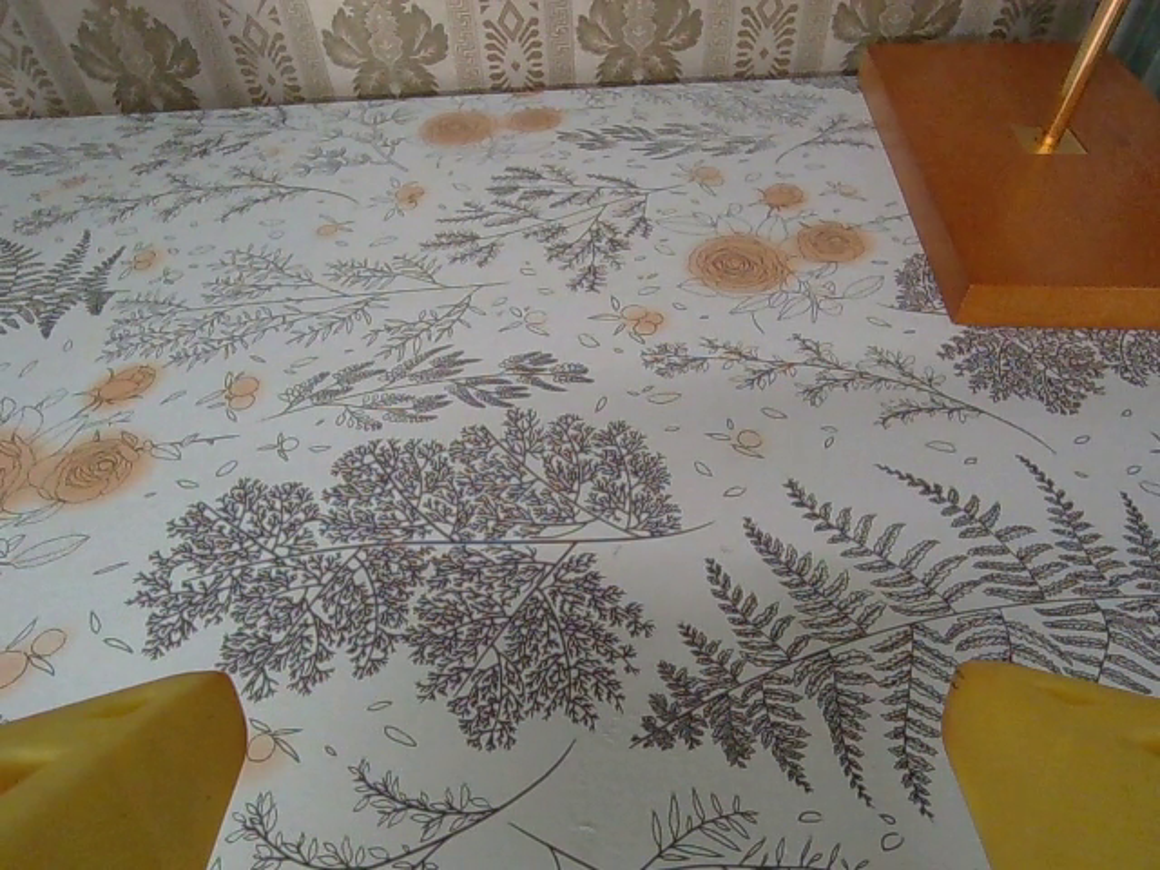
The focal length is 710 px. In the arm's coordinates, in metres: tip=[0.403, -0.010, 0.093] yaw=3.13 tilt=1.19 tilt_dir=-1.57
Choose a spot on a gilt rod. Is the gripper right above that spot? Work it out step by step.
Gilt rod: at (1082, 62)
Where the gripper would land: (608, 851)
Offset right in the picture: about 0.203 m
Offset up in the picture: about 0.263 m
Picture right, in the arm's axes = (cos(yaw), sin(yaw)) = (cos(3.13), sin(3.13)) = (-1.000, 0.012)
Picture up, in the arm's axes = (-sin(yaw), cos(yaw)) = (-0.012, -1.000)
Move = offset right * picture right + offset up * picture up = 0.203 * (-1.000, 0.012) + 0.263 * (-0.012, -1.000) = (-0.206, -0.261) m
Goal = tip + move = (0.403, -0.010) + (-0.206, -0.261) = (0.197, -0.271) m
Length of the move = sqrt((-0.206)^2 + (-0.261)^2) = 0.333 m
Lined up (within 0.02 m)? 0.333 >= 0.02, so no
